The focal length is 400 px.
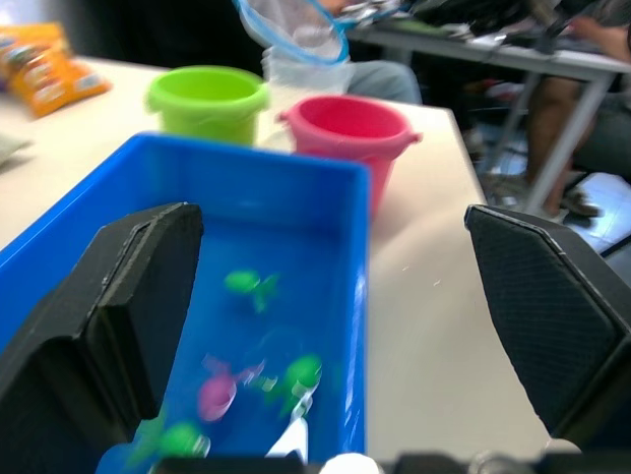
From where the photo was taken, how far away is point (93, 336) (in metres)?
0.05

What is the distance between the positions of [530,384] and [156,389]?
6.8cm

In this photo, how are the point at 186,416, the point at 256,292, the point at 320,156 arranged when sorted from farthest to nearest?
the point at 320,156 > the point at 256,292 > the point at 186,416

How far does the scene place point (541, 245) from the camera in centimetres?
7.0

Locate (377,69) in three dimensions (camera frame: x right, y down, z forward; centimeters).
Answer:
(14.9, -40.5, 96.7)

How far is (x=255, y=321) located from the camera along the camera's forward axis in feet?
0.83

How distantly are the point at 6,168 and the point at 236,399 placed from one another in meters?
0.37

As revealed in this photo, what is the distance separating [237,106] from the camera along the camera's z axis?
1.172 feet

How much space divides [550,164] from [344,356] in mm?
1385

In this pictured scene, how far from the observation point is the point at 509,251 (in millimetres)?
80

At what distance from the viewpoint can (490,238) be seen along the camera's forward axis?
89 mm

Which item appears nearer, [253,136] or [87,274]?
[87,274]

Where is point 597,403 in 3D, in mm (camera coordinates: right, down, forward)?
(44, 26, 61)

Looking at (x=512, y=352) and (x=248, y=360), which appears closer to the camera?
(x=512, y=352)

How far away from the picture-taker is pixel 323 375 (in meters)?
0.22

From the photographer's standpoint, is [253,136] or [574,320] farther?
[253,136]

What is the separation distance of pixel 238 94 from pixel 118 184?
18.0cm

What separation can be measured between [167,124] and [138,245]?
1.103 ft

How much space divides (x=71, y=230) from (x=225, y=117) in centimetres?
16.6

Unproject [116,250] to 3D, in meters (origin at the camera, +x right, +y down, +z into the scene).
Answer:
(-0.033, 0.002, 0.065)

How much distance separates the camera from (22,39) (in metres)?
0.51

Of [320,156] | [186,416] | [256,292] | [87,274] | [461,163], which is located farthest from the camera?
[461,163]

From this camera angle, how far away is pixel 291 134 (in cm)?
35.2
